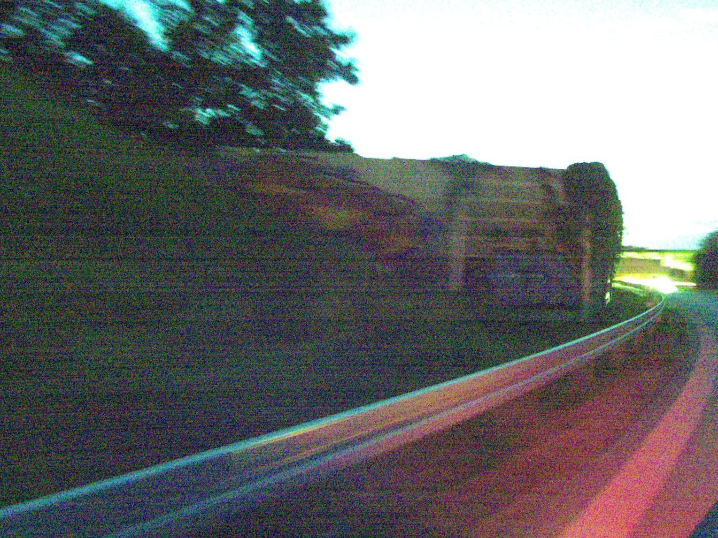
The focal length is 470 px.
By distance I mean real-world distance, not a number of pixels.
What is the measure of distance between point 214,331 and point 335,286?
2.89 meters

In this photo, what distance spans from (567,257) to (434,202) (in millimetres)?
4238

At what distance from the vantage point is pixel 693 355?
8.44 meters

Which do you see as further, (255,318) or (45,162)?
(45,162)

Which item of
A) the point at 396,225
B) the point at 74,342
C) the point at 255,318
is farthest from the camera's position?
the point at 396,225

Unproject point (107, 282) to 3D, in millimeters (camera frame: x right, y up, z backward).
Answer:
(-2915, -150, -5419)

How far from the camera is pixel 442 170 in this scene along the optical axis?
1245cm

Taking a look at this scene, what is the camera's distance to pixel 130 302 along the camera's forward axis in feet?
16.2

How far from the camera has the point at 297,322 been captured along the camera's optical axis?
6.22 m

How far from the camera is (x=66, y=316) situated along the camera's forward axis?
187 inches

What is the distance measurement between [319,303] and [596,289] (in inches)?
417

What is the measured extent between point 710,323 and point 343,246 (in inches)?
431

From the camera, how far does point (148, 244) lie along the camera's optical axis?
260 inches

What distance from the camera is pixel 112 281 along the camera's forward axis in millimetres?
5544

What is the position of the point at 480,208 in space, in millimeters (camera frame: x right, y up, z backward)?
(3311, 1598, -12690)

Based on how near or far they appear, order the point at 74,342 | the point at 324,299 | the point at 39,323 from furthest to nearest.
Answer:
the point at 324,299 > the point at 39,323 > the point at 74,342

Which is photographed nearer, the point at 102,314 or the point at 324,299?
the point at 102,314

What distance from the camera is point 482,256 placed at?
12.7m

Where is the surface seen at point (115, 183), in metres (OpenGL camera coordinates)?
(-3.66, 1.25, -7.02)

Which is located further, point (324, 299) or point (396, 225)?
point (396, 225)

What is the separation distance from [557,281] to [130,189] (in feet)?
36.5

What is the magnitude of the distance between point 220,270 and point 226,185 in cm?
519

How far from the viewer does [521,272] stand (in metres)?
13.0
